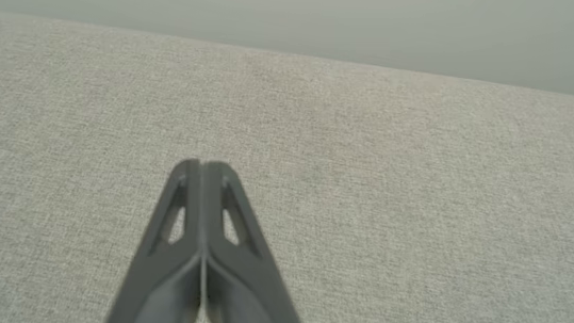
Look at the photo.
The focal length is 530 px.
which of the point at (x=269, y=91) and the point at (x=323, y=271) does the camera see from farther away The point at (x=269, y=91)
Of the two, the point at (x=472, y=132) and the point at (x=514, y=63), which one is farther back? The point at (x=514, y=63)
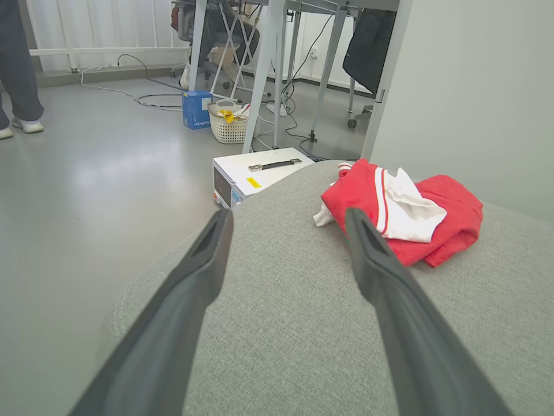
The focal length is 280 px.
which of the point at (x=319, y=133) and the point at (x=231, y=374) does the camera see from farther away The point at (x=319, y=133)
Of the two, the point at (x=51, y=70) and the point at (x=67, y=239), which one is farther back? The point at (x=51, y=70)
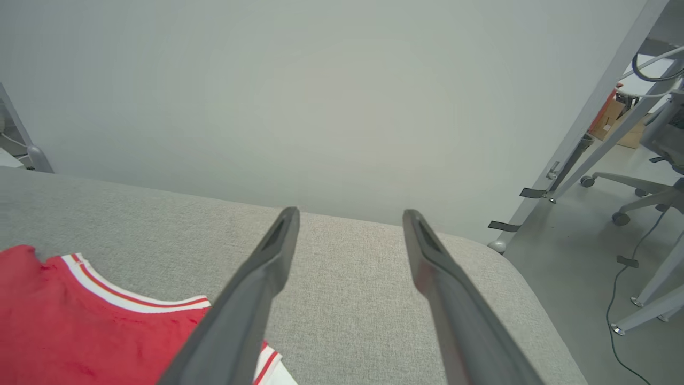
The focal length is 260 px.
which of the point at (x=415, y=53) and the point at (x=384, y=330) does the camera see from farther away The point at (x=415, y=53)
Of the two, the point at (x=118, y=329) and the point at (x=212, y=69), which one is farther back? The point at (x=212, y=69)
